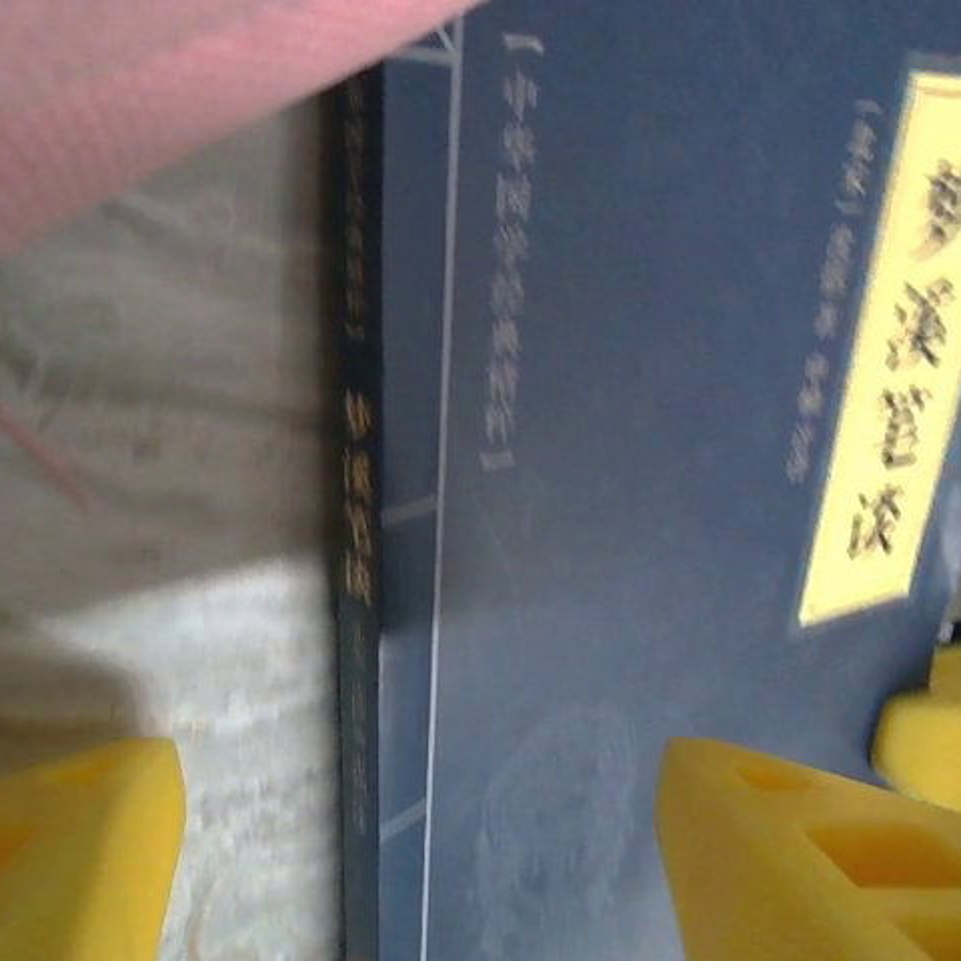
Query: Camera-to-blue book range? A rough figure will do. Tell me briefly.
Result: The blue book is at a depth of 4 inches.
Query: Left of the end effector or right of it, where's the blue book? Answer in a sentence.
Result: Relative to the end effector, the blue book falls on the right.
